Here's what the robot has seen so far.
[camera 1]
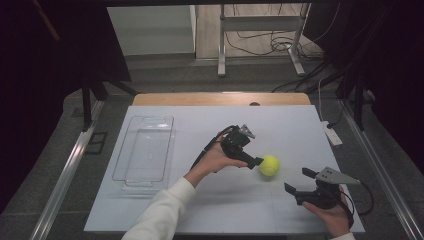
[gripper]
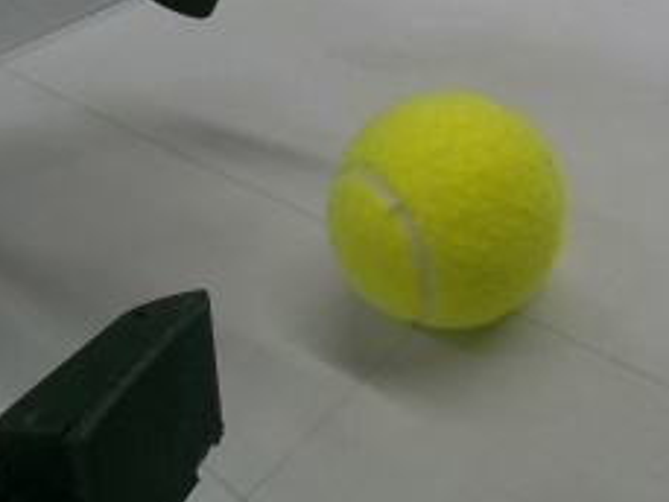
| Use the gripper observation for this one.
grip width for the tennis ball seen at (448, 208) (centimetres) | 6.3 |
